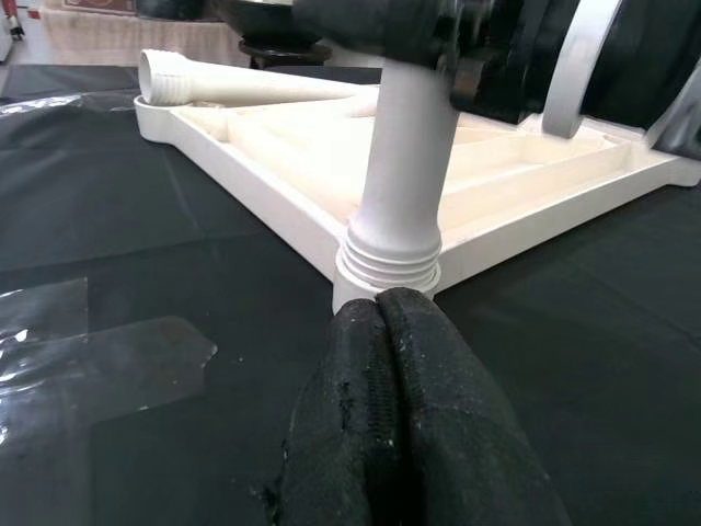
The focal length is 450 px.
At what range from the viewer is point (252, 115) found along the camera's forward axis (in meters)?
0.368

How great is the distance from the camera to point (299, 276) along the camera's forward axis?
0.789 ft

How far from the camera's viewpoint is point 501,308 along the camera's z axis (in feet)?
0.741

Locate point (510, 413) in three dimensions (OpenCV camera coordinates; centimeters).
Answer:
(2.3, 2.1, 6.3)

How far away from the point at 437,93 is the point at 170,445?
5.79 inches

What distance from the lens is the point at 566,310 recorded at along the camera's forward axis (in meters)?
0.234

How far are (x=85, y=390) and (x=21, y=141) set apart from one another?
276mm

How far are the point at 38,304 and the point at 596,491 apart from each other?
9.38 inches

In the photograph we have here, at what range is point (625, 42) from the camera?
9.5 cm

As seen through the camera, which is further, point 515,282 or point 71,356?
point 515,282

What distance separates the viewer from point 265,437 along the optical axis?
0.159 m

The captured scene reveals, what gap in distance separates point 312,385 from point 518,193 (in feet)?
0.859

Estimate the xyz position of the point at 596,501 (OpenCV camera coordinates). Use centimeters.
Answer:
(8.0, 7.8, 14.5)

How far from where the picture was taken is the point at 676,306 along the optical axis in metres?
0.254

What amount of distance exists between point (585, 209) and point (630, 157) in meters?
0.120

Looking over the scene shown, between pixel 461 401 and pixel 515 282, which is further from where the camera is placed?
pixel 515 282

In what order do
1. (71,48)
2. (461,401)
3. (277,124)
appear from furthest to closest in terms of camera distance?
(71,48) > (277,124) > (461,401)

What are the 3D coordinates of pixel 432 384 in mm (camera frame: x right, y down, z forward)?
(11, 17, 64)

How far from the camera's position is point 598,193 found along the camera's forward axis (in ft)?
0.991

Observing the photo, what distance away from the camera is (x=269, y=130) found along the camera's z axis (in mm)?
363

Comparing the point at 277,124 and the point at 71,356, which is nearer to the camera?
the point at 71,356

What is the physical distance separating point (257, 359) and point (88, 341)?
0.072 metres

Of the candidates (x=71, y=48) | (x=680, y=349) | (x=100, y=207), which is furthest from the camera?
(x=71, y=48)
